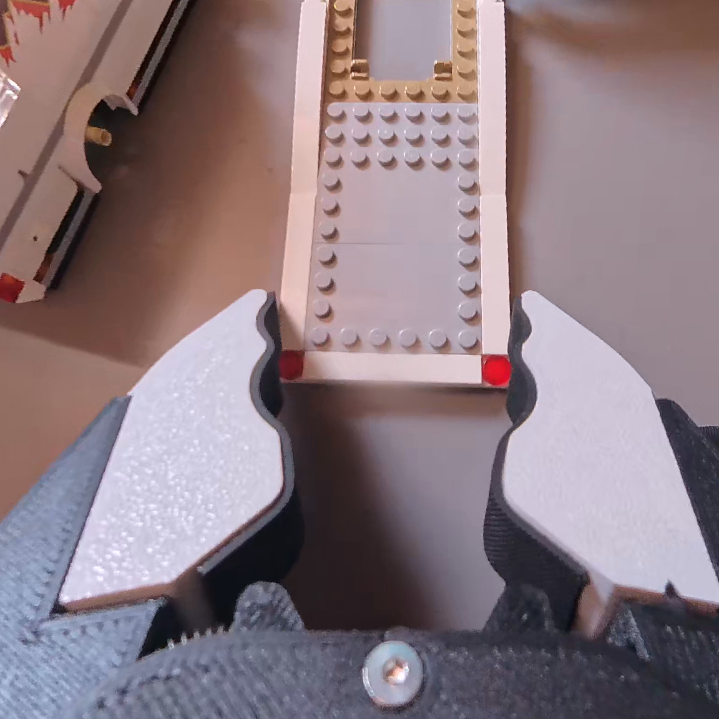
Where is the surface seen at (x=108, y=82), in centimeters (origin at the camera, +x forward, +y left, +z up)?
(15.1, 7.4, 8.4)

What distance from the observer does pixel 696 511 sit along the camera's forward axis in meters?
0.068

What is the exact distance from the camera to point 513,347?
4.88 inches

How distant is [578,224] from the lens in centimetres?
14.4

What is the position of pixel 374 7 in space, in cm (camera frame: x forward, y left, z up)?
(16.7, -0.6, 12.2)

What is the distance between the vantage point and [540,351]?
0.100 metres

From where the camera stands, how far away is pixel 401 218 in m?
0.145

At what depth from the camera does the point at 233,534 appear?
7.0 centimetres

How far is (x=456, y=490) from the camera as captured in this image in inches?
5.25

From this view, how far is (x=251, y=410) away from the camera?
3.53 inches

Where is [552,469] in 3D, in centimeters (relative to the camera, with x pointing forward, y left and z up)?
(7.6, -3.0, -1.6)

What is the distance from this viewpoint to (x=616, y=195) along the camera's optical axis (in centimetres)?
14.5
